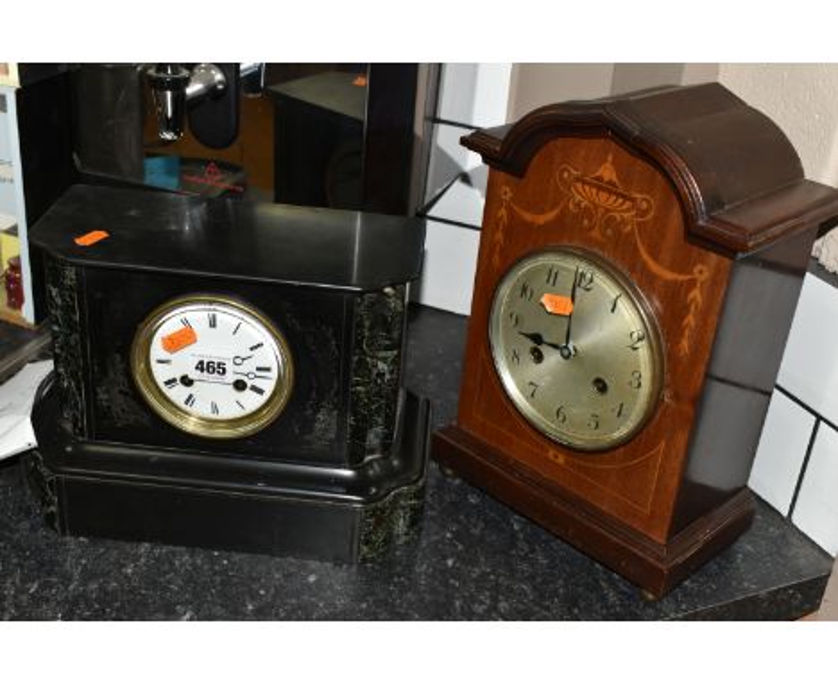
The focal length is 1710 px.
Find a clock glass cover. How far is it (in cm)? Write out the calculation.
Location: (577, 348)
Opposite edges: (534, 255), (620, 443)
Span in pixels = √((620 - 534)² + (443 - 255)²) = 207 px
True span ≈ 14.9 cm
Depth = focal length × true span / span in pixels = 1710 × 14.9 / 207 = 123.1 cm
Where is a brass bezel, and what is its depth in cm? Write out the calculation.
Location: (643, 316)
Opposite edges: (541, 249), (616, 446)
Span in pixels = √((616 - 541)² + (446 - 249)²) = 211 px
True span ≈ 14.6 cm
Depth = focal length × true span / span in pixels = 1710 × 14.6 / 211 = 118.3 cm
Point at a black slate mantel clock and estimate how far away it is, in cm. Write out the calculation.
Location: (230, 373)
Opposite edges: (47, 287), (423, 466)
Span in pixels = √((423 - 47)² + (466 - 287)²) = 416 px
True span ≈ 30.0 cm
Depth = focal length × true span / span in pixels = 1710 × 30.0 / 416 = 123.3 cm
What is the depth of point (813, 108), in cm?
129.1
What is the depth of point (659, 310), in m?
1.179
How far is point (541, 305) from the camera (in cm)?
124.2
